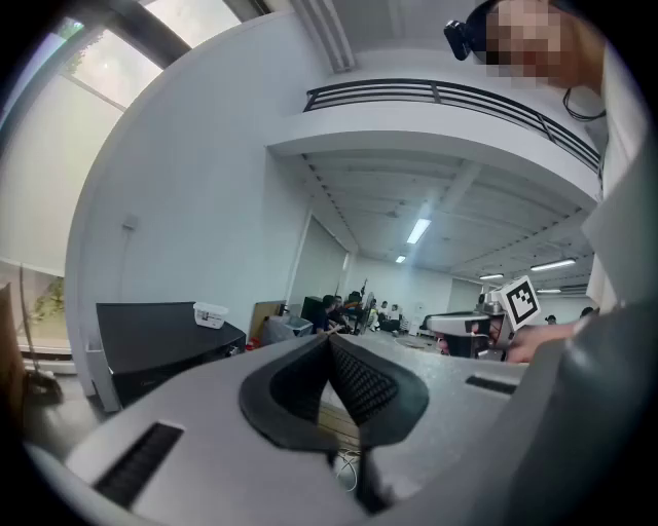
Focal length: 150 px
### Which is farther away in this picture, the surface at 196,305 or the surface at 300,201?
The surface at 300,201

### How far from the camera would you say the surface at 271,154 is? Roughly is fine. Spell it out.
Five feet

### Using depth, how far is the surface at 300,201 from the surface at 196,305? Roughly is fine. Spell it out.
Seven feet

